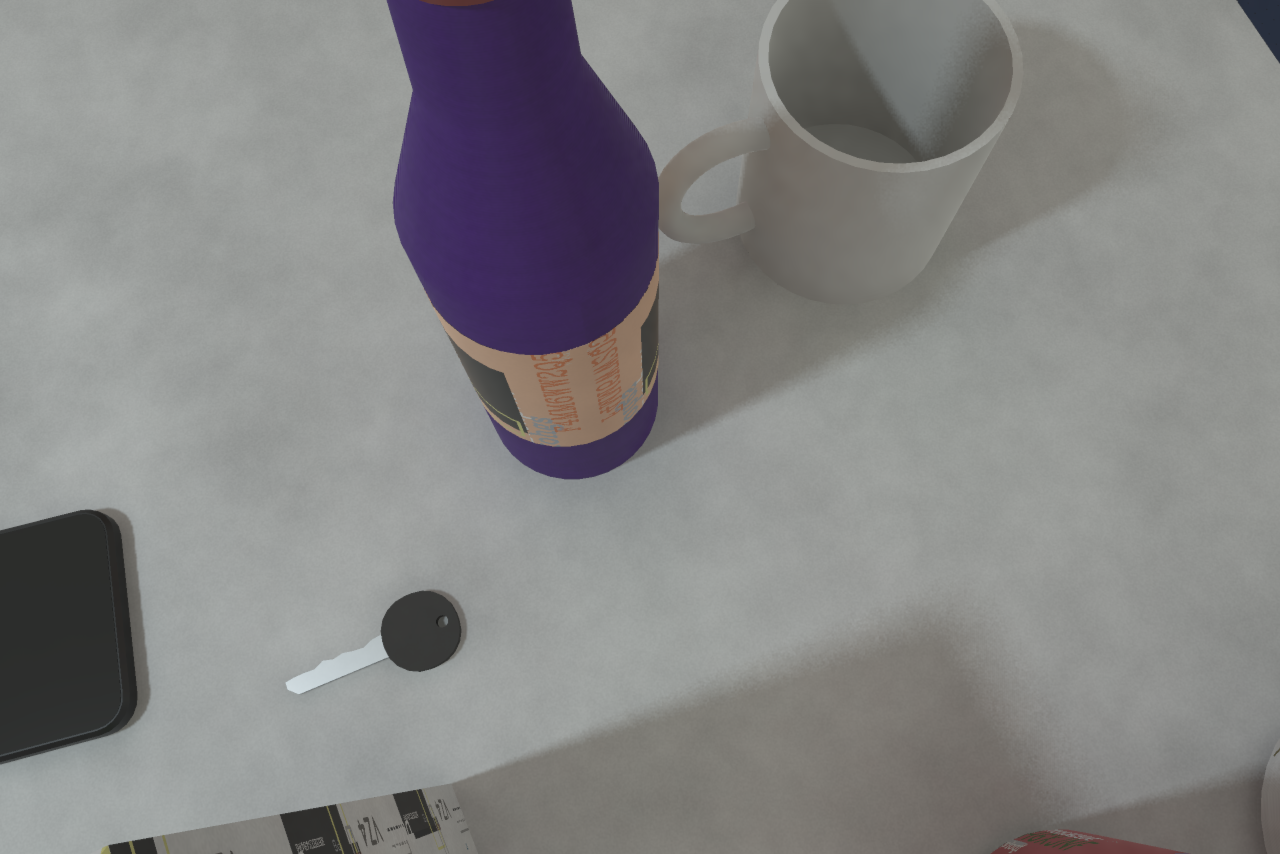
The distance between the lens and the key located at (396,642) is 32.5 cm.
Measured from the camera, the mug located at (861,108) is 37.1 cm away.
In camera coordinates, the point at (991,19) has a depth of 29.8 cm.
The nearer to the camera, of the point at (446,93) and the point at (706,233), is the point at (446,93).
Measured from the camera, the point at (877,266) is 33.5 cm away.
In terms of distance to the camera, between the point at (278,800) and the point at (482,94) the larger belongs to the point at (278,800).
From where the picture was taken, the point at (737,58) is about 39.7 cm away.
